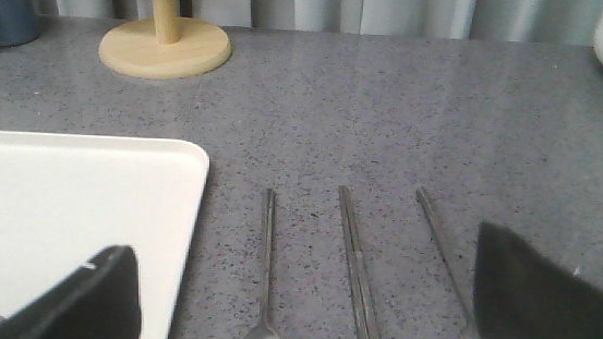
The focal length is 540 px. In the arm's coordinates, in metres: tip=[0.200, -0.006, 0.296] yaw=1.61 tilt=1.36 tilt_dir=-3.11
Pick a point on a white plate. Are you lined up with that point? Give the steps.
White plate: pixel (44, 200)
Where the gripper would land, going straight down: below the image
Offset right in the image ≈ -0.196 m
Offset up in the image ≈ 0.235 m
Image right, in the arm's axes = (cos(yaw), sin(yaw)) = (cos(1.61), sin(1.61)) = (-0.039, 0.999)
Image up, in the arm's axes = (-sin(yaw), cos(yaw)) = (-0.999, -0.039)
Move = offset right * image right + offset up * image up = -0.196 * (-0.039, 0.999) + 0.235 * (-0.999, -0.039) = (-0.227, -0.205) m
New position = tip + move = (0.200, -0.006) + (-0.227, -0.205) = (-0.027, -0.211) m
Distance to move = sqrt((-0.227)^2 + (-0.205)^2) = 0.306 m
Lined up (within 0.02 m)? 0.306 >= 0.02, so no
